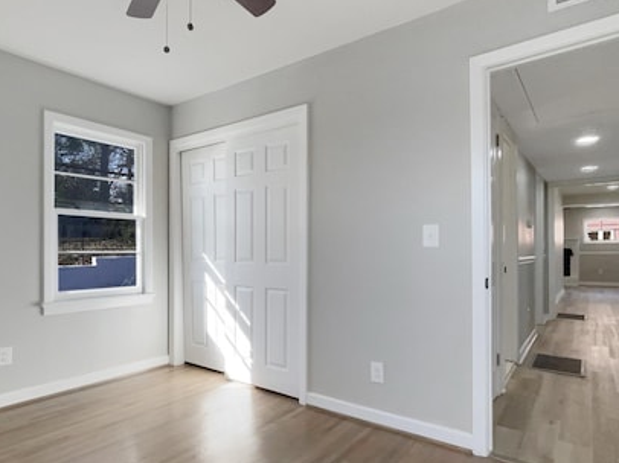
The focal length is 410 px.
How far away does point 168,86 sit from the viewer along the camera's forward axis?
3478mm

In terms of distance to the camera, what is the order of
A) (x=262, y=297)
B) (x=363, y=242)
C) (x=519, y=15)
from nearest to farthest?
1. (x=519, y=15)
2. (x=363, y=242)
3. (x=262, y=297)

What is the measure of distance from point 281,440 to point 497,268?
206 centimetres

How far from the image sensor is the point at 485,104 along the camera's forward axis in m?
2.47

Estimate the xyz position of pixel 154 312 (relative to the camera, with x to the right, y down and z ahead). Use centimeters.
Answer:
(-149, 78, 377)

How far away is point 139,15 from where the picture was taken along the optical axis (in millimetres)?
1923

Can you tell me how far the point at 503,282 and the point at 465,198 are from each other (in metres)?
1.62

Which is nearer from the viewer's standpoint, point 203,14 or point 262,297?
point 203,14

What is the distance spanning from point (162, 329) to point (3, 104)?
2309mm

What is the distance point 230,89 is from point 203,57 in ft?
1.87

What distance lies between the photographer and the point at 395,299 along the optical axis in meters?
2.69

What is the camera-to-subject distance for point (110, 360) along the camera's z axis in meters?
3.35

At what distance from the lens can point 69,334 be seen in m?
3.06

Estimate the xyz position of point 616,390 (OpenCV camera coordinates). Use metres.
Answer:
(2.36, 1.25, 3.61)

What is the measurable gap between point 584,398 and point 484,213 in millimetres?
1993

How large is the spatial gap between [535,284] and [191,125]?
484 centimetres

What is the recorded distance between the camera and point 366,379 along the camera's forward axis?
2.78 m

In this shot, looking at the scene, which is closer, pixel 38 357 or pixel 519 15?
pixel 519 15

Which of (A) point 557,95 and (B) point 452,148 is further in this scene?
(A) point 557,95

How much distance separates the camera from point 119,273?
3.57 meters

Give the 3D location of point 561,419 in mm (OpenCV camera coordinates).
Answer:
(1624, 1243, 2972)

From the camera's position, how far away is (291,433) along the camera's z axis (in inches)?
99.9

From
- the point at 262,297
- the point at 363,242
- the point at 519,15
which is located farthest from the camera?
the point at 262,297
